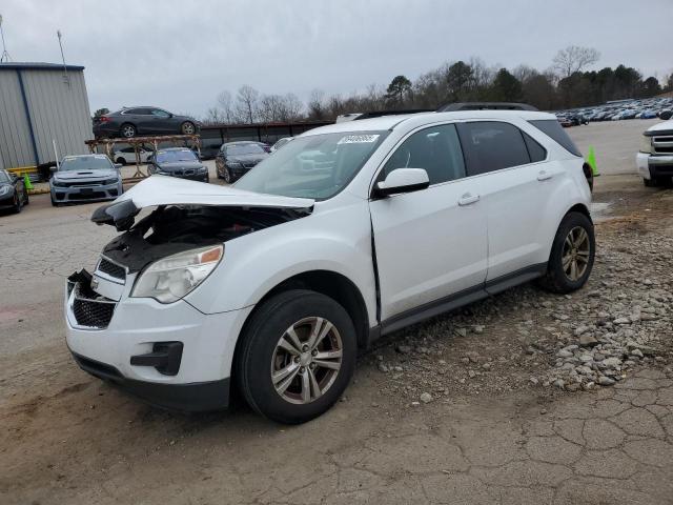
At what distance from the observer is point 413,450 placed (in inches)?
113

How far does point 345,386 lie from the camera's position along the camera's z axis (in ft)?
10.9

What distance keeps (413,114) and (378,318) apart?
1.82 meters

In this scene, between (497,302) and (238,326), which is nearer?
(238,326)

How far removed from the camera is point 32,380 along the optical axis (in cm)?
404

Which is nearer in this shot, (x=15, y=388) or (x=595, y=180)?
(x=15, y=388)

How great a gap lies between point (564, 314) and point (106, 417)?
12.0 ft

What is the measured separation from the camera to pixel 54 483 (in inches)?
111

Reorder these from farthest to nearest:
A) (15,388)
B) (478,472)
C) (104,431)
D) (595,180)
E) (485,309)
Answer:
(595,180) > (485,309) > (15,388) > (104,431) > (478,472)

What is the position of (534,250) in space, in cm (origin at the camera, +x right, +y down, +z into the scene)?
(169, -1, 456)

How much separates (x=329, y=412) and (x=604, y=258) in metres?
4.34

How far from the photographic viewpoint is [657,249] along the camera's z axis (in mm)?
6320

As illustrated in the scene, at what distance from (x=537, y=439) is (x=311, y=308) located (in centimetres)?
142

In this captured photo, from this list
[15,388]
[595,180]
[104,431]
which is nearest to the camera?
[104,431]

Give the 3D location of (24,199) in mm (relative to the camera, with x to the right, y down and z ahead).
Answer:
(-10103, -1721, 17328)

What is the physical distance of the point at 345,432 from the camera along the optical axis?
3.09 m

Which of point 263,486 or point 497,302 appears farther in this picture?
point 497,302

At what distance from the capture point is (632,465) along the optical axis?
2607 mm

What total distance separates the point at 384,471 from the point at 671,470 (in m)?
1.36

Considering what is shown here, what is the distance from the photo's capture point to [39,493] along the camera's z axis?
8.99 ft

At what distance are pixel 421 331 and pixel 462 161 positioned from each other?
4.63 ft

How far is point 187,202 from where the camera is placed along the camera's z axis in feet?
9.29

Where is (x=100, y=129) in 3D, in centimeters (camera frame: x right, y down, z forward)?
(-1217, -632, 2758)
